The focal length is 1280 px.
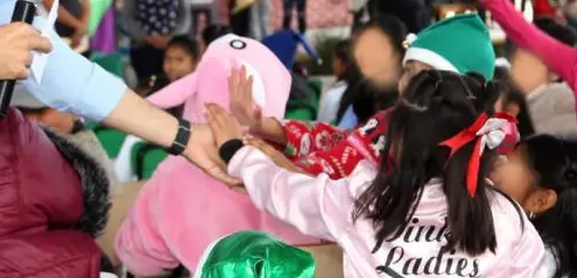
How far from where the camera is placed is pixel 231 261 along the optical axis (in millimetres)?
2145

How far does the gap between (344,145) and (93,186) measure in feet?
2.19

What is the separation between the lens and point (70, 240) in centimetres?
267

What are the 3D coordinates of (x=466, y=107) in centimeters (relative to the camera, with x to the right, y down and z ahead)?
(35, -6, 257)

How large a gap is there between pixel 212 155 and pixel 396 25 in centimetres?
197

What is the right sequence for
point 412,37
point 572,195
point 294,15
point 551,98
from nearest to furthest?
point 572,195, point 412,37, point 551,98, point 294,15

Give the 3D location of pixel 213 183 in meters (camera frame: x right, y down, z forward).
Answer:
(-0.18, 0.11, 3.11)

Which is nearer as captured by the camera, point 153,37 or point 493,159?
point 493,159

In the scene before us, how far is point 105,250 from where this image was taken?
3690 mm

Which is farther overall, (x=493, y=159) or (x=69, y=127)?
(x=69, y=127)

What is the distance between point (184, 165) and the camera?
10.3ft

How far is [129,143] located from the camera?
17.4 ft

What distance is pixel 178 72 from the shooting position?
614cm

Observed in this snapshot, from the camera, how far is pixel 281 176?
274 centimetres

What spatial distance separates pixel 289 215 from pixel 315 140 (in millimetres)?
694

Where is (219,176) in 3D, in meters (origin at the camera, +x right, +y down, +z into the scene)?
(-0.15, 0.08, 2.76)

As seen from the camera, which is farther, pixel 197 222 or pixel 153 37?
pixel 153 37

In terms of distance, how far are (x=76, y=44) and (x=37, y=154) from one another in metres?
6.22

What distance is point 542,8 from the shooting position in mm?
12710

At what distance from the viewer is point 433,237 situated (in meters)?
2.54

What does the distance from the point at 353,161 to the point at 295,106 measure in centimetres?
319

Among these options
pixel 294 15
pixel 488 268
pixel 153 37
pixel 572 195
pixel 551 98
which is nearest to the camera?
pixel 488 268

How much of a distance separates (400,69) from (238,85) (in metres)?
1.05
